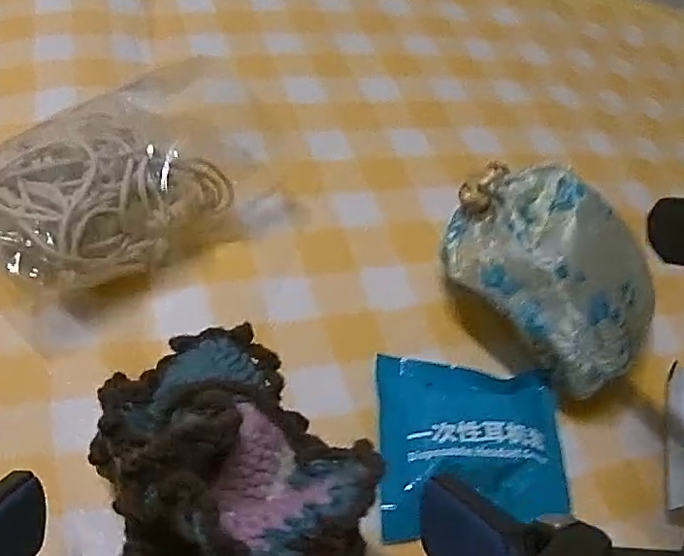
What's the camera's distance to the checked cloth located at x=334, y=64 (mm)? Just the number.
353
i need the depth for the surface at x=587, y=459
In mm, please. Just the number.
239
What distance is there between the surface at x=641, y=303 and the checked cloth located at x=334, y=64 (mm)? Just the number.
190
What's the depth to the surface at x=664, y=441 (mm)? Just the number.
253
